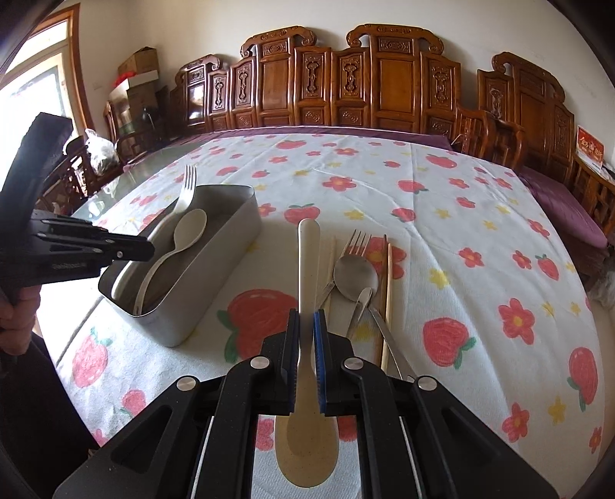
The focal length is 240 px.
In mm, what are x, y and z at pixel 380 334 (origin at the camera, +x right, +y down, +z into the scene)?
(63, 64, 187)

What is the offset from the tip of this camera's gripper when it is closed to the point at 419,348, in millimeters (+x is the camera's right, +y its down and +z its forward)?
(94, 38, 42)

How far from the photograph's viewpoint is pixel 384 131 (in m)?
1.011

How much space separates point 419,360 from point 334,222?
0.198 metres

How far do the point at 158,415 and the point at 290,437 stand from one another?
0.071 meters

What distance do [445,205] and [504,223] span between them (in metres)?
0.112

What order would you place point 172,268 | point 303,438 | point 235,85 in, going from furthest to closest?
1. point 235,85
2. point 172,268
3. point 303,438

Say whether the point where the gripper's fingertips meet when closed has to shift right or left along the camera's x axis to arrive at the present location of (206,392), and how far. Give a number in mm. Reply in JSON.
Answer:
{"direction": "left", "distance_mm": 36}

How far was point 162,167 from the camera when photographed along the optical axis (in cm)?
62.1

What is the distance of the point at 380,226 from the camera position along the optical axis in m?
0.290

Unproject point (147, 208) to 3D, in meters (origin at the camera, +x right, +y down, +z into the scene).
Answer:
(-0.337, -0.107, 0.412)

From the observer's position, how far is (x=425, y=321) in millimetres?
188

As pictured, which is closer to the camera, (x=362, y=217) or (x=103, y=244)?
(x=103, y=244)

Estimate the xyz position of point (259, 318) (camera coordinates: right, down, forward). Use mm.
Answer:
(-42, 54, 209)

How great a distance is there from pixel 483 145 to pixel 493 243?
51.2cm

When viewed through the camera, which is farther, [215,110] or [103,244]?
[215,110]

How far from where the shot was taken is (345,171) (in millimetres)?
416

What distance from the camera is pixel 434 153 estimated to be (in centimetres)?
49.1

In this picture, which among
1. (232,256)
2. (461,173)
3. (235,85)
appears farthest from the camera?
(235,85)

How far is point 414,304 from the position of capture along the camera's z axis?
0.203 metres

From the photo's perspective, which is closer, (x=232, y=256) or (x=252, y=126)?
(x=232, y=256)

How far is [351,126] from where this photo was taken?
1.123m

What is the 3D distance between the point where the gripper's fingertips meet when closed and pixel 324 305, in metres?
0.085

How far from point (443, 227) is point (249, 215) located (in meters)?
0.251

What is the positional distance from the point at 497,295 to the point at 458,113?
110.8cm

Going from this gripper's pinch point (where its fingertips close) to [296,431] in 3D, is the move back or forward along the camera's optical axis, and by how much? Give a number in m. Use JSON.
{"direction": "back", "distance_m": 0.033}

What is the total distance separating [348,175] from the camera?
0.403 metres
